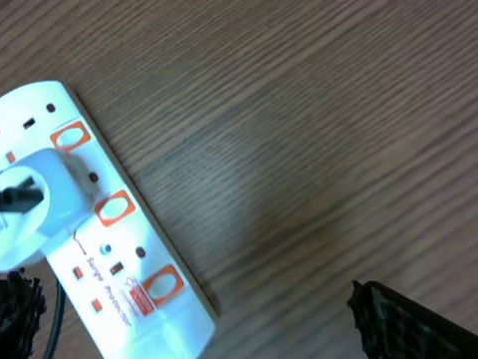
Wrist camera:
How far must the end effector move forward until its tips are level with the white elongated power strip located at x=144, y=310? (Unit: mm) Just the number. 67
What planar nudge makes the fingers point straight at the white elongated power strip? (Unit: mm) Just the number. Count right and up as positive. -34, -77
